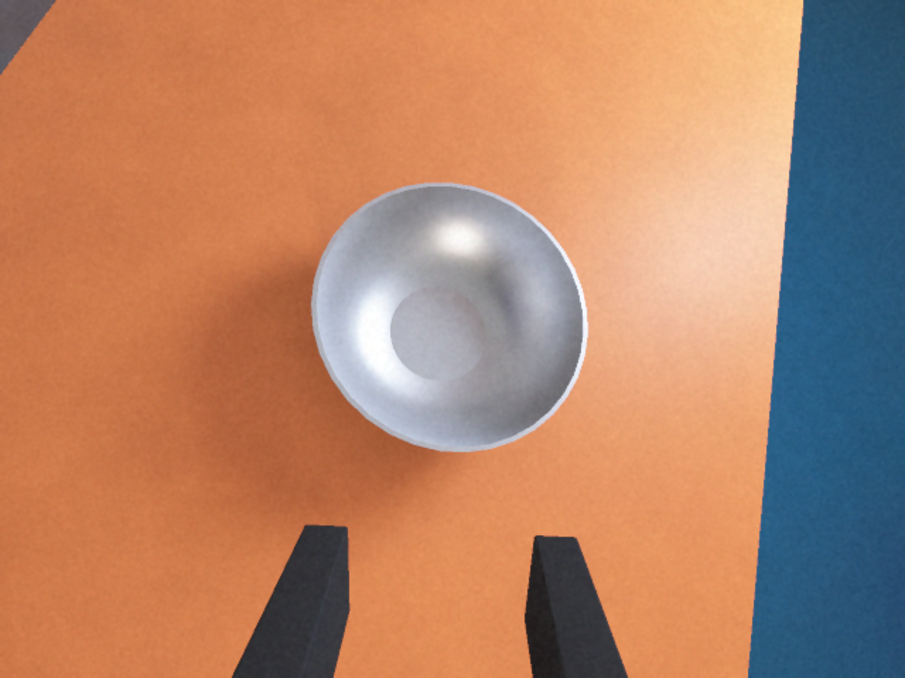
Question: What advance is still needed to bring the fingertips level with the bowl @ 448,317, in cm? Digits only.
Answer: 29.2

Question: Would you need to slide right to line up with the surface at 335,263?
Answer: Nope.

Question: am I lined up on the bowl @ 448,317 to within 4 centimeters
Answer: Yep.

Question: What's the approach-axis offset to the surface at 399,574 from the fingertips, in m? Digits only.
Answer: 0.186

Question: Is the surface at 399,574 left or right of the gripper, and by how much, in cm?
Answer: left 3.4

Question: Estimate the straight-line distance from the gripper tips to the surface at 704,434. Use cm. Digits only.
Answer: 37.8

